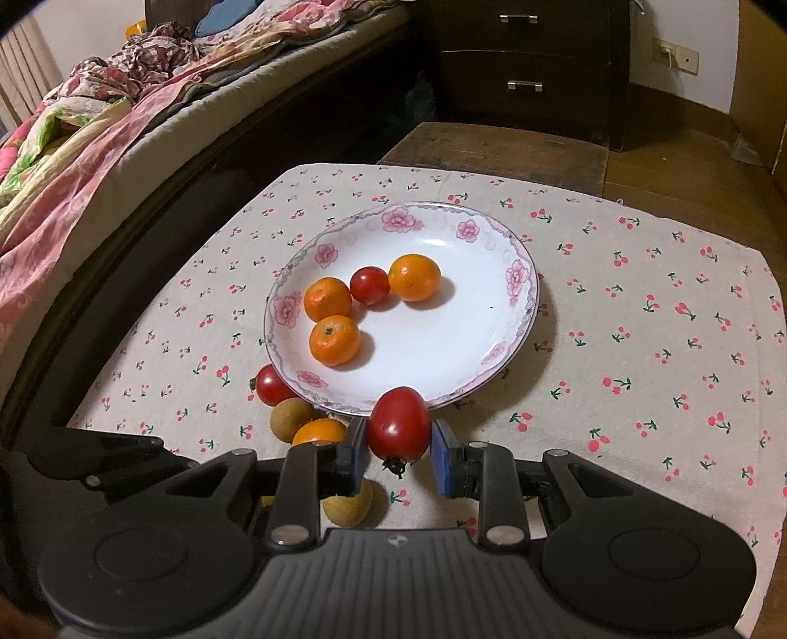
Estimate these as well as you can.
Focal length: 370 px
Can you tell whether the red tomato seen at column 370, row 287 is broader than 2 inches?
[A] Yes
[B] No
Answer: [B] No
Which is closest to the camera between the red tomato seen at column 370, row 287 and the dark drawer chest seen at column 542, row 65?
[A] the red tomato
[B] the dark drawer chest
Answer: [A] the red tomato
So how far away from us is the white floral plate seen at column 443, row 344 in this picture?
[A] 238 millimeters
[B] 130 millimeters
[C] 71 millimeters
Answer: [A] 238 millimeters
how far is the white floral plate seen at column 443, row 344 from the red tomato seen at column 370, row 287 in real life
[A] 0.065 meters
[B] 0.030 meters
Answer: [A] 0.065 meters
